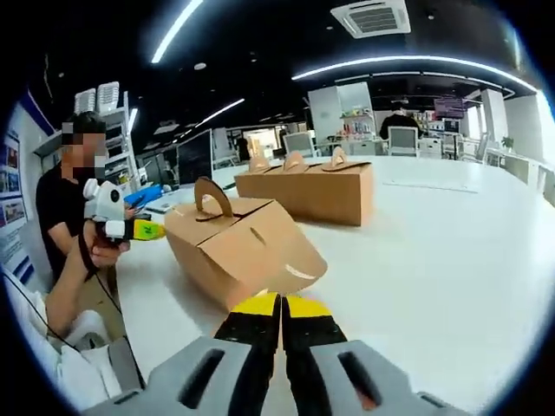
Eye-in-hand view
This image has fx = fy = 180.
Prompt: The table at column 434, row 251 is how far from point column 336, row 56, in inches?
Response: 162.4

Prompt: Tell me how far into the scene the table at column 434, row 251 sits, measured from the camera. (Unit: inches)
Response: 6.4

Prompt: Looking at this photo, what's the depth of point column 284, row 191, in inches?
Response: 13.2

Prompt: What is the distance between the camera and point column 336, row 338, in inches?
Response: 2.3

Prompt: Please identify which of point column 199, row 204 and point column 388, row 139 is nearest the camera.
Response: point column 199, row 204

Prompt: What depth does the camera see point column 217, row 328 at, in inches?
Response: 5.3

